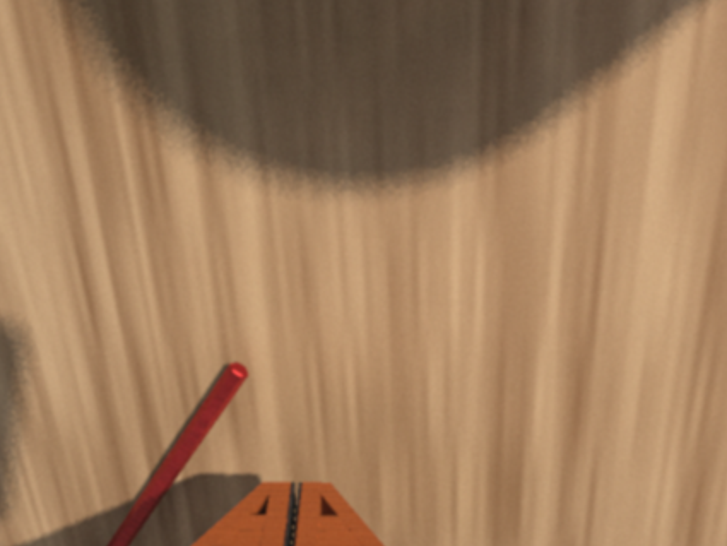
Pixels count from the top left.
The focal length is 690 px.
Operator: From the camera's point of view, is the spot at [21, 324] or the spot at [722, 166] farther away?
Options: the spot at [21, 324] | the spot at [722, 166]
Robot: the spot at [21, 324]
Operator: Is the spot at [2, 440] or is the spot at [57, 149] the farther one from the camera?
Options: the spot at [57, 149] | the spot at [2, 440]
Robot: the spot at [2, 440]
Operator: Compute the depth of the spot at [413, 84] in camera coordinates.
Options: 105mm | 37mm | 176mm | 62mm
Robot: 105mm
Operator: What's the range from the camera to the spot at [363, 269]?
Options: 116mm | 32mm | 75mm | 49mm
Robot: 116mm
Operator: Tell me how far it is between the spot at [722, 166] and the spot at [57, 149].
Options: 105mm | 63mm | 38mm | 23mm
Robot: 105mm
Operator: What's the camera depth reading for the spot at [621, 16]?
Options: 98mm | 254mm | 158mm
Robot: 98mm
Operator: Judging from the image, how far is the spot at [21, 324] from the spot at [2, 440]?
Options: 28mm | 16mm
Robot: 28mm
